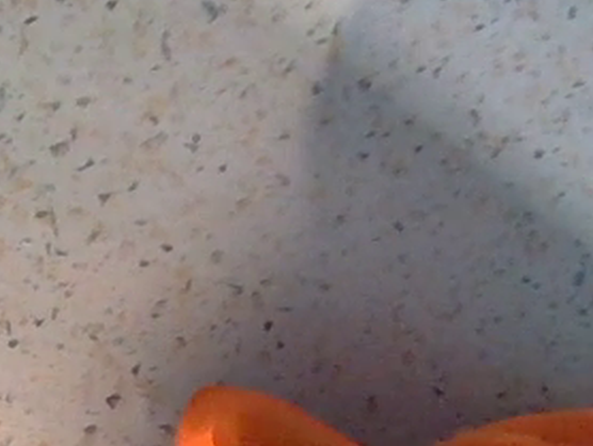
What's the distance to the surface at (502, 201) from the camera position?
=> 8.5 inches
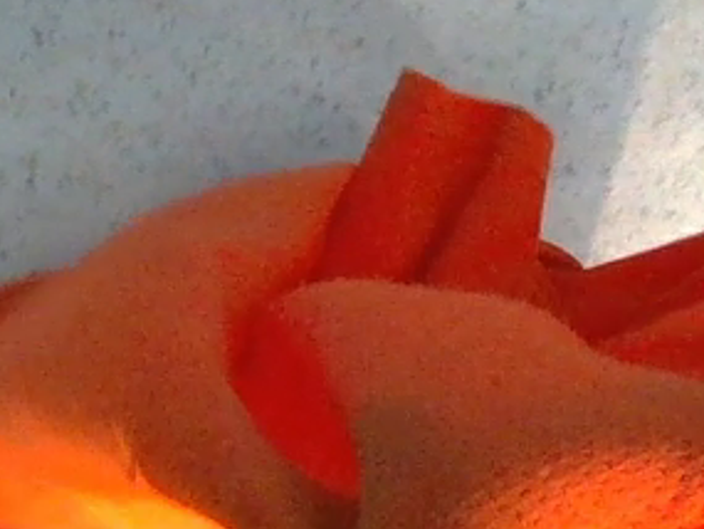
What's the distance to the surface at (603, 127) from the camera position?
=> 15.4 inches
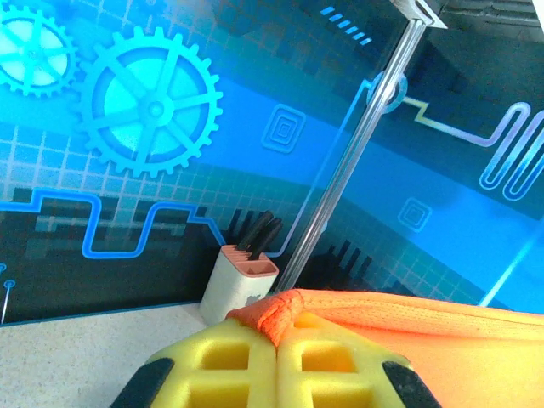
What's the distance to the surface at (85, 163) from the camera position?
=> 23.9 inches
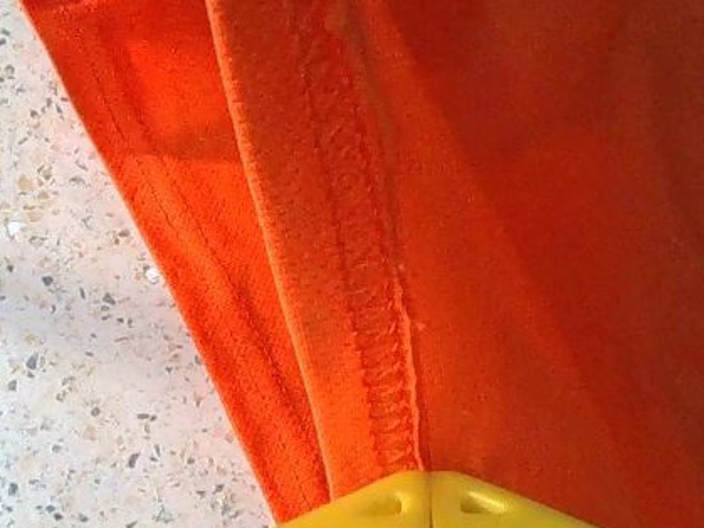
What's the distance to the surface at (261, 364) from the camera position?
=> 7.5 inches
